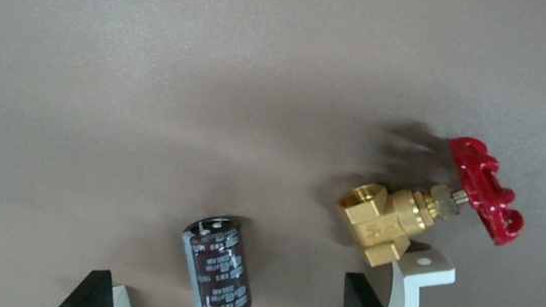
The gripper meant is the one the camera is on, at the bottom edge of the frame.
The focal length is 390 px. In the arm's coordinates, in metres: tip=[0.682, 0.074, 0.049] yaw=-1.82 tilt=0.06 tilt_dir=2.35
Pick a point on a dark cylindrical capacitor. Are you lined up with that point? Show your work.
Dark cylindrical capacitor: pixel (212, 239)
Spot straight below the gripper: (233, 264)
Offset right in the image ~ -0.010 m
Offset up in the image ~ 0.013 m
Image right, in the arm's axes = (cos(yaw), sin(yaw)) = (cos(-1.82), sin(-1.82)) = (-0.247, -0.969)
Image up, in the arm's axes = (-sin(yaw), cos(yaw)) = (0.969, -0.247)
Move = offset right * image right + offset up * image up = -0.010 * (-0.247, -0.969) + 0.013 * (0.969, -0.247) = (0.015, 0.006) m
Goal = tip + move = (0.682, 0.074) + (0.015, 0.006) = (0.697, 0.080) m
Length of the move = sqrt(0.015**2 + 0.006**2) = 0.016 m
Lined up (within 0.02 m)? 0.016 < 0.02, so yes
